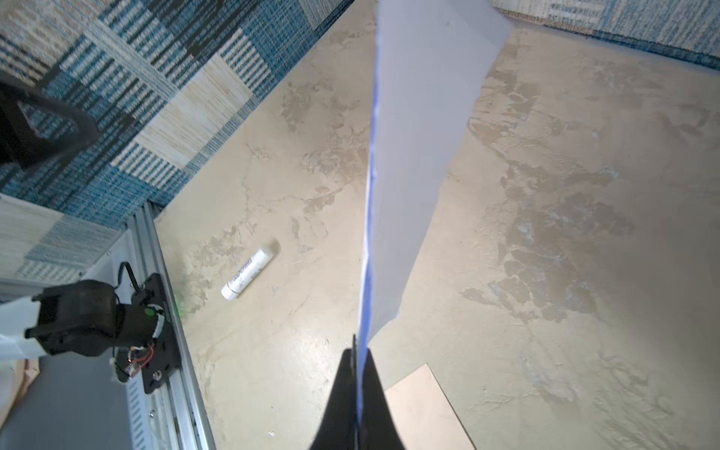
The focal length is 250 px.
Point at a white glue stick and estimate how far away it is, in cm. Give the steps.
Pixel: (261, 258)
Opposite edges: (224, 297), (269, 248)
Span in pixels = sqrt((269 - 224)^2 + (297 - 248)^2) = 67 px
Physical span ≈ 9.9 cm
Depth = focal length * physical span / span in pixels = 250 * 9.9 / 67 = 36.9 cm
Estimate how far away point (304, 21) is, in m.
0.605
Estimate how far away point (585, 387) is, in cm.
22.3
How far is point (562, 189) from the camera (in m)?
0.284
